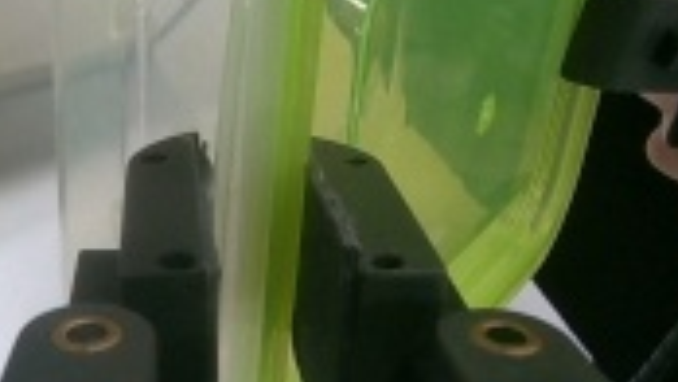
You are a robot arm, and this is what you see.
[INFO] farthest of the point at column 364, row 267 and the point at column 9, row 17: The point at column 9, row 17.
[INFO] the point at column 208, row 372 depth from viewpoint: 0.08 m.
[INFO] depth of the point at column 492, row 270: 0.23 m.
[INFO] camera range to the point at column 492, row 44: 0.20 m.
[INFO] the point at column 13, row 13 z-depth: 0.38 m.
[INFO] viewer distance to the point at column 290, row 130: 0.10 m.
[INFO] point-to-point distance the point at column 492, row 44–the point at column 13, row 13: 0.26 m.
